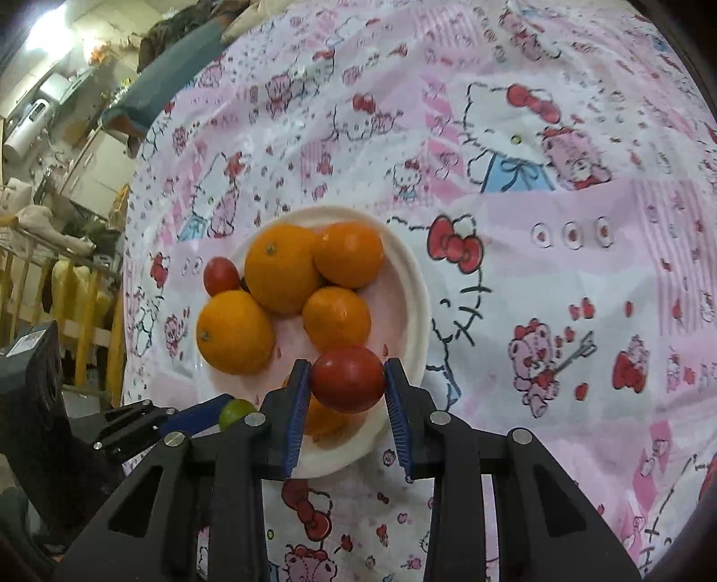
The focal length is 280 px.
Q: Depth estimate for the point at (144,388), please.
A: 0.251 metres
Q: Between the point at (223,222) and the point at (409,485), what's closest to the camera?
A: the point at (409,485)
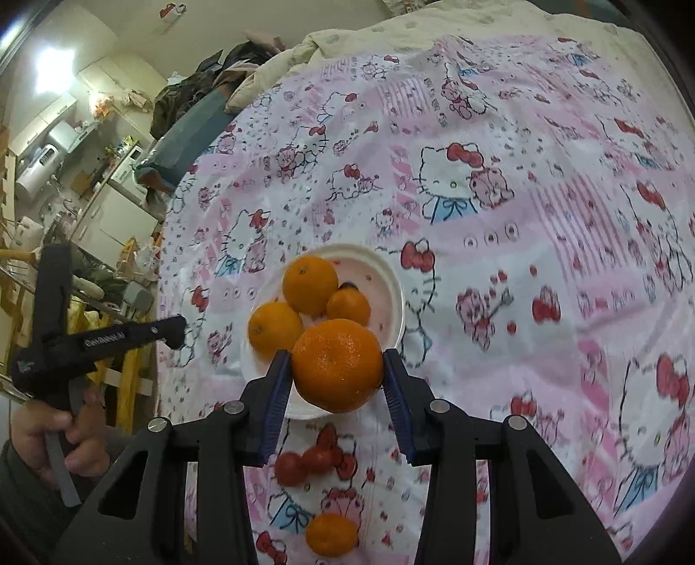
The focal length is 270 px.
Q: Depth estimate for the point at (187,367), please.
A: 0.342 metres
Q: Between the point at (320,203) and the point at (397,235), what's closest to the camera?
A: the point at (397,235)
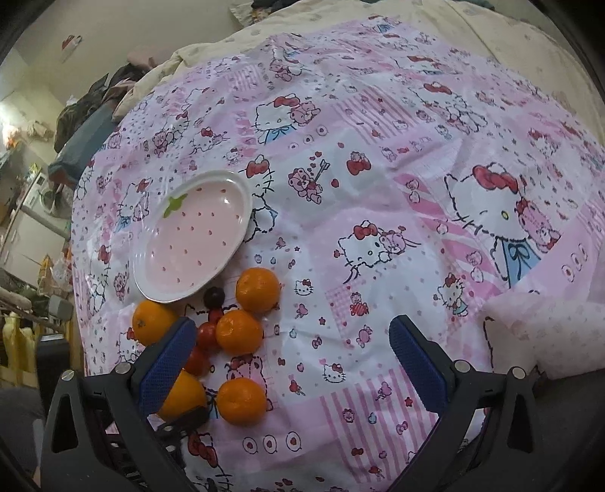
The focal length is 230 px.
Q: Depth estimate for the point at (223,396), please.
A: 0.163 metres
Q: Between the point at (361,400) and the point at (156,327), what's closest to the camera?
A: the point at (361,400)
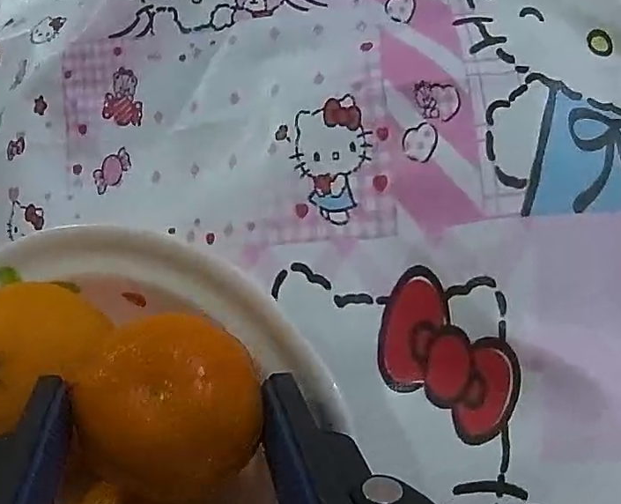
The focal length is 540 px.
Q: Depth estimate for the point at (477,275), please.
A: 0.137 metres
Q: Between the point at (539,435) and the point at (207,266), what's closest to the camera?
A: the point at (539,435)
